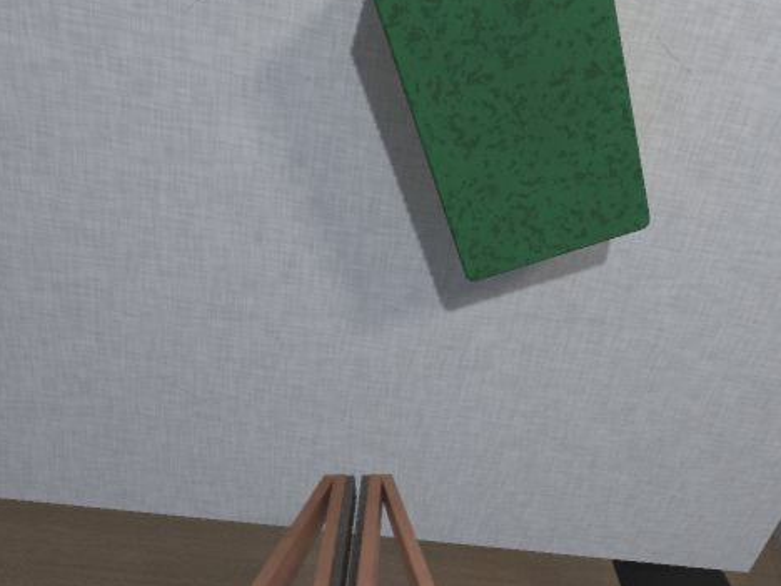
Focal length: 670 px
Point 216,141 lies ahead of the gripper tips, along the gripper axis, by 8 inches.
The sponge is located 7 inches from the end effector's fingertips.
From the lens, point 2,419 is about 13 inches away.
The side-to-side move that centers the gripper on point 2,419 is 8 inches left.
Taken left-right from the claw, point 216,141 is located 3 inches left.
